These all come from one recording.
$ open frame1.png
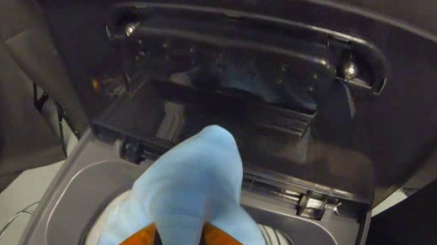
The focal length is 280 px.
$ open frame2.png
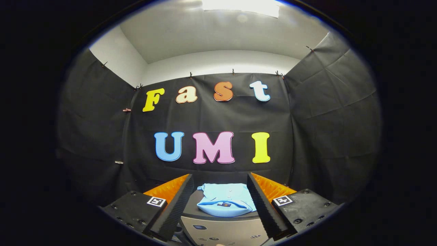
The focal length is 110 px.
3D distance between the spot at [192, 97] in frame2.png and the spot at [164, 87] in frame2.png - 436mm
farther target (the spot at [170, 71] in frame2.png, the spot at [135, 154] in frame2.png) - the spot at [170, 71] in frame2.png
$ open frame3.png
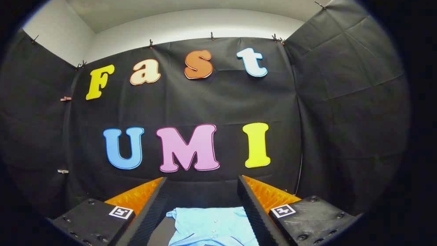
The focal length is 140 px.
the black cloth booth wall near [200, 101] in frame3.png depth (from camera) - 857mm
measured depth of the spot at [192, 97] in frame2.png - 1081mm
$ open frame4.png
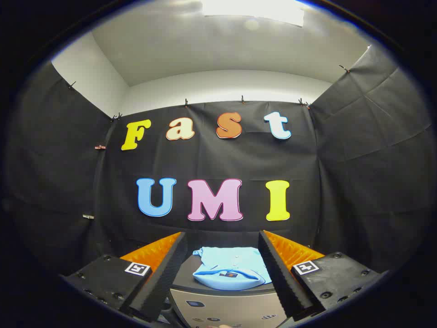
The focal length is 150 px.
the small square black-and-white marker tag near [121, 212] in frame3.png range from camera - 57mm
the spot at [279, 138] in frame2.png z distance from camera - 905mm
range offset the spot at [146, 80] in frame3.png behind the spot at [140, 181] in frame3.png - 136mm
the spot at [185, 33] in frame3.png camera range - 1184mm
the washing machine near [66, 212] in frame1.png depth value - 302mm
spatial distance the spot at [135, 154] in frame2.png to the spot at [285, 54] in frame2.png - 3276mm
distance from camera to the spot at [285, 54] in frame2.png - 1634mm
